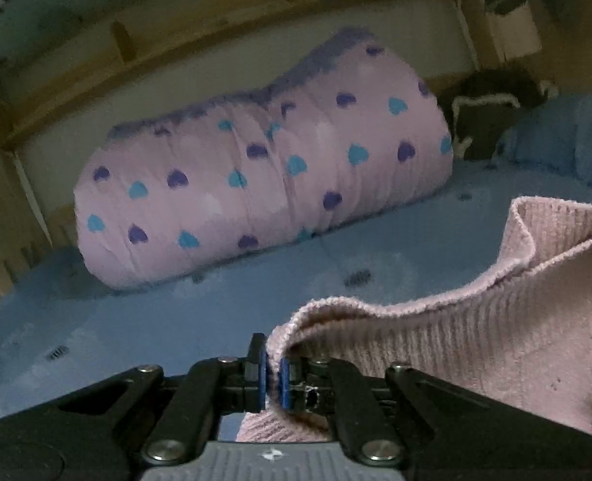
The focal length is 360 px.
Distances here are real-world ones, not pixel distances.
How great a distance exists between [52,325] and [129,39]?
99.1 centimetres

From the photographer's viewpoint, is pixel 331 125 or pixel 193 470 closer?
pixel 193 470

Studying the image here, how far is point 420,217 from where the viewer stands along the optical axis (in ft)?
2.347

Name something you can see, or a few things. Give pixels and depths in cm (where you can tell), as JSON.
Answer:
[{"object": "small pink knit sweater", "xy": [494, 340]}, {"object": "blue bed sheet", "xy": [130, 323], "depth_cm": 64.9}]

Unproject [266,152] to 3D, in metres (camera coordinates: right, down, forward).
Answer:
(-0.057, -0.177, 0.712)

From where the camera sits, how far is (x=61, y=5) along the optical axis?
74.6 centimetres

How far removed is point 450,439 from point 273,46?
1333mm

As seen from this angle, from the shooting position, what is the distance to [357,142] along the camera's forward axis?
2.280 ft

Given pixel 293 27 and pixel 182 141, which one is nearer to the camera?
pixel 182 141

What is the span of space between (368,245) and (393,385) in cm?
59.6

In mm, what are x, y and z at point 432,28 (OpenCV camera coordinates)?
(542, -831, 1174)

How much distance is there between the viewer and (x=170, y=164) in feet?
2.342

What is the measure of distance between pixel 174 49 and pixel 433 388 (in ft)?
4.089

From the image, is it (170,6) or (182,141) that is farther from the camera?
(170,6)

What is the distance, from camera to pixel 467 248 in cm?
53.5

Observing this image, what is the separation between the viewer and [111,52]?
1.066 metres

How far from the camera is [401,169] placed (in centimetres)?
71.9

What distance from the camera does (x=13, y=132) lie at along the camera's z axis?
1045mm
